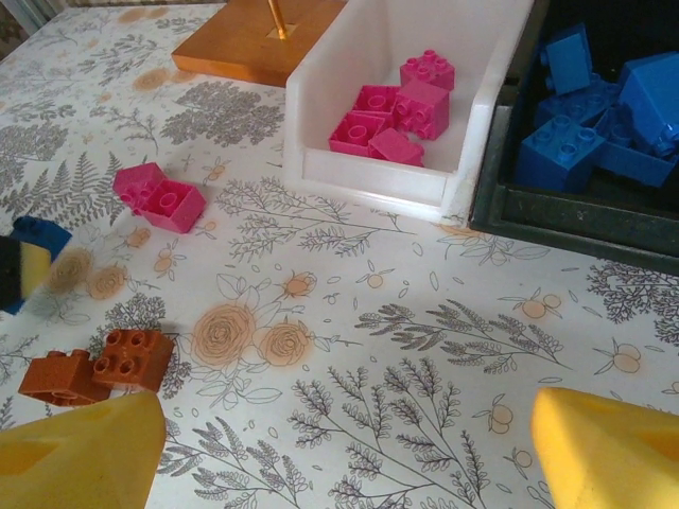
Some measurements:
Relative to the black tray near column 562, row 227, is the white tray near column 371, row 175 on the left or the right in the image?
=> Left.
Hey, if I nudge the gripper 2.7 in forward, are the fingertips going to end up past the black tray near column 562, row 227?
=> No.
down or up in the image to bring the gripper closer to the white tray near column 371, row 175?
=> Up.
